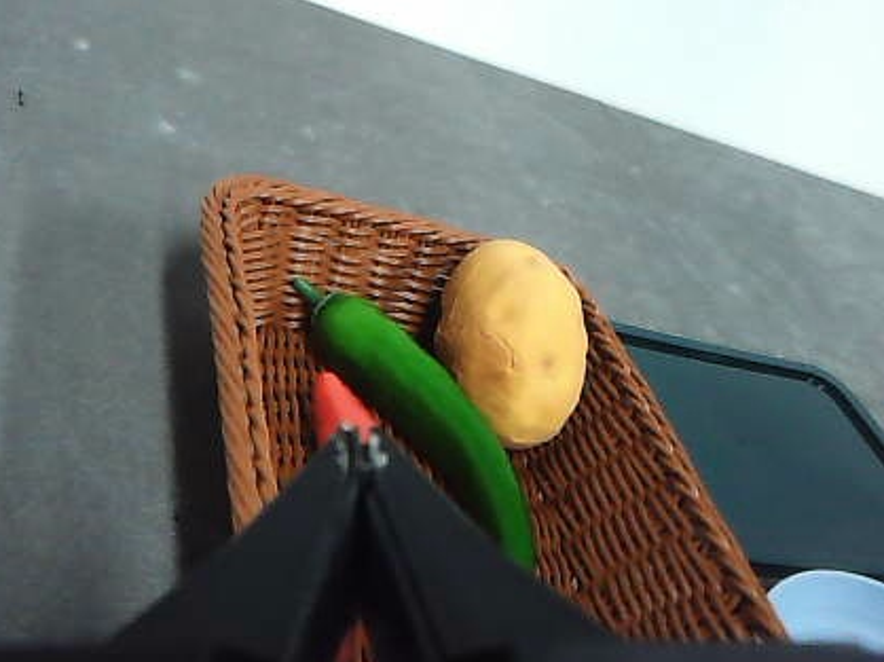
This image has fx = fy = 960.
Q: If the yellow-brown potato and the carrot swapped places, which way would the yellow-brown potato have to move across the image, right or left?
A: left
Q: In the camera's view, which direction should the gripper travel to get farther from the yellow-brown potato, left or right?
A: left
